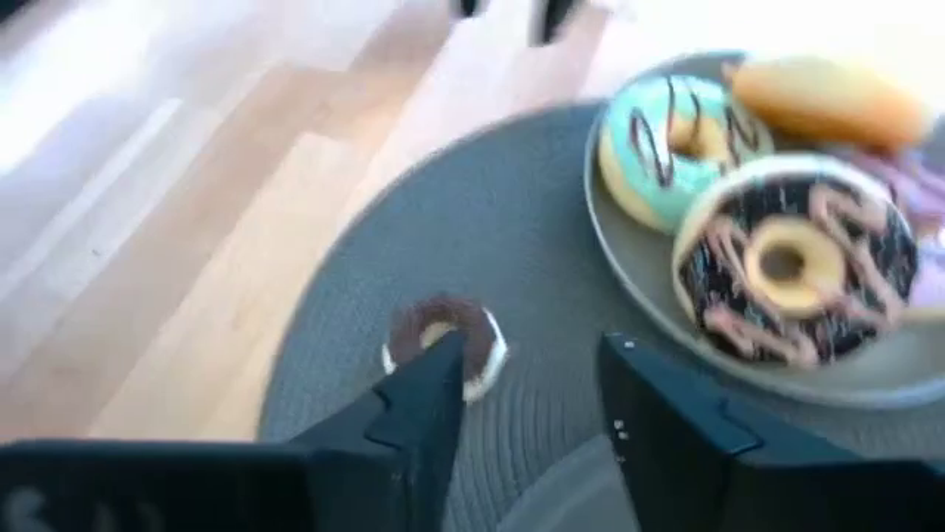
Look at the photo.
**For the next grasp on the plate near (891, 376), shift left or shift right?**
Right!

**how far till the fingertips are even with the plate near (891, 376)**
It's 7.0 cm.

**wrist cam says up or down from the tool axis for the plate near (891, 376)?**
Nudge it down.

